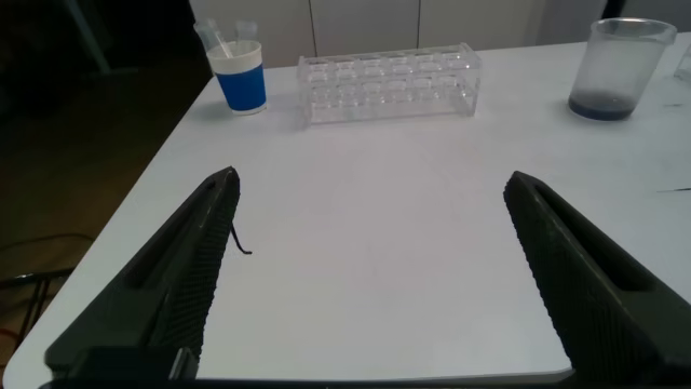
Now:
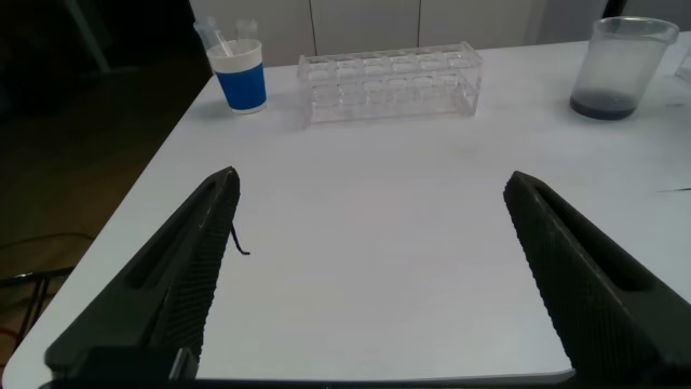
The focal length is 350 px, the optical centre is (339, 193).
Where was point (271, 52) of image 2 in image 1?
[271, 53]
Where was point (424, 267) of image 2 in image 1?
[424, 267]
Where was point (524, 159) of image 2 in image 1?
[523, 159]
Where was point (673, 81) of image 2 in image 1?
[671, 82]
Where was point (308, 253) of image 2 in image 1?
[308, 253]
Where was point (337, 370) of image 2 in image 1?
[337, 369]
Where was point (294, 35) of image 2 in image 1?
[294, 36]
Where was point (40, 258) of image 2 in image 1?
[40, 259]
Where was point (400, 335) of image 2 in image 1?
[399, 335]
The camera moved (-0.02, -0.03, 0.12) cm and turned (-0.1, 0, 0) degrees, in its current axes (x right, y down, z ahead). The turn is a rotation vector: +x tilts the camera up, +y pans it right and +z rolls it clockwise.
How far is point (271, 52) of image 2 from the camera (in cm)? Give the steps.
Match in image 1: (271, 53)
Lens distortion: small
Without the rotation = (271, 53) rotated by (0.1, 0, 0) degrees = (271, 52)
Shift in x = 271 − 271 = 0 px, too small to triangulate
Depth ≈ 131.6 cm
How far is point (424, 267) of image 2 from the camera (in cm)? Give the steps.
Match in image 1: (424, 267)
Lens distortion: small
Without the rotation = (424, 267) rotated by (0.1, 0, 0) degrees = (424, 266)
Shift in y = 266 − 267 = -1 px, too small to triangulate
Depth ≈ 29.7 cm
